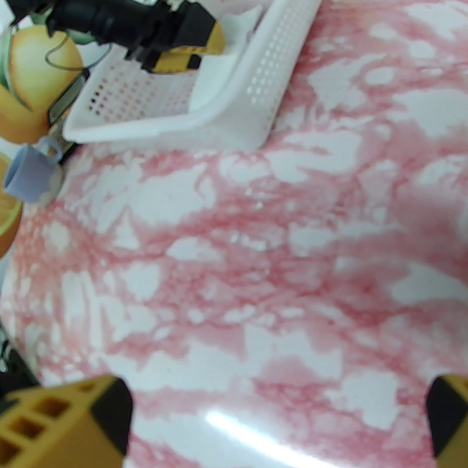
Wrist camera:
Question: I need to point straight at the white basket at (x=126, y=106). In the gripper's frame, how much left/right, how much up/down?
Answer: 19.3 centimetres left and 5.5 centimetres up

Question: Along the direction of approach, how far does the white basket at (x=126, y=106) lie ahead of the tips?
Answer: 35.1 centimetres

